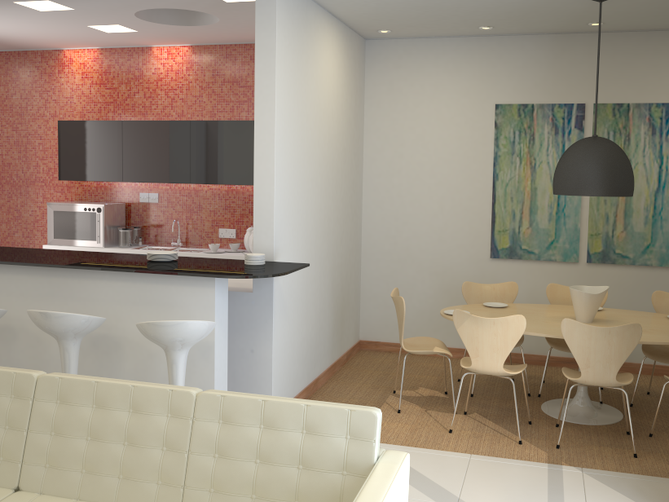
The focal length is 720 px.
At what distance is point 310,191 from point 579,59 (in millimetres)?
2966

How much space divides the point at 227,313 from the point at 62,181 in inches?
181

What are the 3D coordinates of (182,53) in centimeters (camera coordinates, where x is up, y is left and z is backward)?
(216, 165, -782)

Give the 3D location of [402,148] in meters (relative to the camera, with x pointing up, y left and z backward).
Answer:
(1.03, -0.69, -7.24)

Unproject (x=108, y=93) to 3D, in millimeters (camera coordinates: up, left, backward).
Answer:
(1782, 2549, -8128)

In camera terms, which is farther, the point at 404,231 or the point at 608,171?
the point at 404,231

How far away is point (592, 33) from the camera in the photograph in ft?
21.7

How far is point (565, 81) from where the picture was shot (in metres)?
6.73

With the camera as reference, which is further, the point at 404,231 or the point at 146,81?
the point at 146,81

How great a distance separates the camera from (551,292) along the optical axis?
636 cm

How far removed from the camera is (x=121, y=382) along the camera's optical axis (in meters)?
3.16

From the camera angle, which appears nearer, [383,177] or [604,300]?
[604,300]

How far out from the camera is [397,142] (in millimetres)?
7248

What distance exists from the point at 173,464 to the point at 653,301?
456 centimetres

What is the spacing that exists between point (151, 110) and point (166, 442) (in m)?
5.64

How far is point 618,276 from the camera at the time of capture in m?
6.78

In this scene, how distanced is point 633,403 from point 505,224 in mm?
2014

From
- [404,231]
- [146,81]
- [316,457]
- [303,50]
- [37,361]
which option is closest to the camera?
[316,457]

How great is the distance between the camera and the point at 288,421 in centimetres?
292

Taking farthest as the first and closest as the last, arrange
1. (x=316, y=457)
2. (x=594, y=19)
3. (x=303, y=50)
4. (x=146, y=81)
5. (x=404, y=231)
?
(x=146, y=81), (x=404, y=231), (x=594, y=19), (x=303, y=50), (x=316, y=457)

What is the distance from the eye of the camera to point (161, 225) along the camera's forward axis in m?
8.10

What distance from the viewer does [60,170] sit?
26.2 ft

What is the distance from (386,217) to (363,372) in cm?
161
